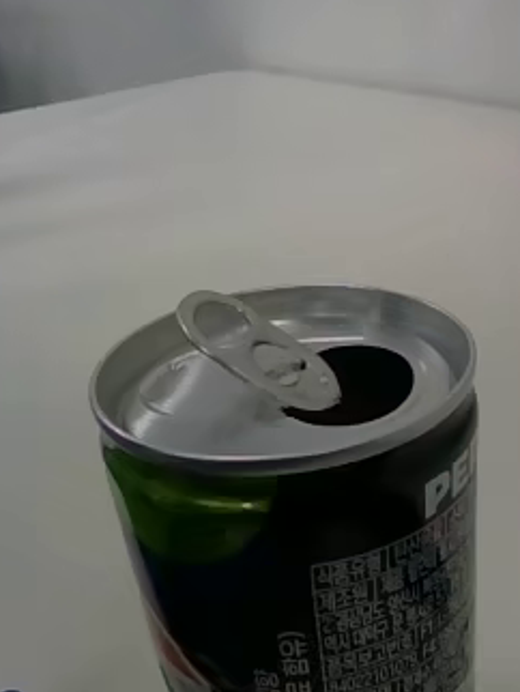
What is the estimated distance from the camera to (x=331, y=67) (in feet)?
3.137

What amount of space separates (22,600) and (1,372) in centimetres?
16.0

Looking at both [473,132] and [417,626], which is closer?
[417,626]

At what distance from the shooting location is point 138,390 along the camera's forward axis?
0.115 m

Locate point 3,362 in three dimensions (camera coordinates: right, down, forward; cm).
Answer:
(-11.3, 0.8, 38.7)

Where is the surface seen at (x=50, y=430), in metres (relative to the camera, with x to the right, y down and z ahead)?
(-0.078, 0.032, 0.323)

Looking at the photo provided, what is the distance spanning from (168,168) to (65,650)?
20.23 inches

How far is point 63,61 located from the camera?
1.603 metres

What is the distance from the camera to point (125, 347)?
0.402 ft

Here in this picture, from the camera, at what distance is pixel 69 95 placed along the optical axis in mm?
1640

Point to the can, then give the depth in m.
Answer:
(286,600), 0.101 m

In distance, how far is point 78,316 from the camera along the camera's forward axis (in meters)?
0.426

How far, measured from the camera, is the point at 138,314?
41.9 cm

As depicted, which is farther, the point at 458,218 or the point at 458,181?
the point at 458,181

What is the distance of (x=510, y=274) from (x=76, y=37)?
1.276 metres

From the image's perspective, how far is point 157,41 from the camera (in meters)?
1.276

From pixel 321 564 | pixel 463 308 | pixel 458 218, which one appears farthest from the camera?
pixel 458 218

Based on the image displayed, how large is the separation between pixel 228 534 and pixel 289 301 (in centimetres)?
4.7

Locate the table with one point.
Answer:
(89,226)
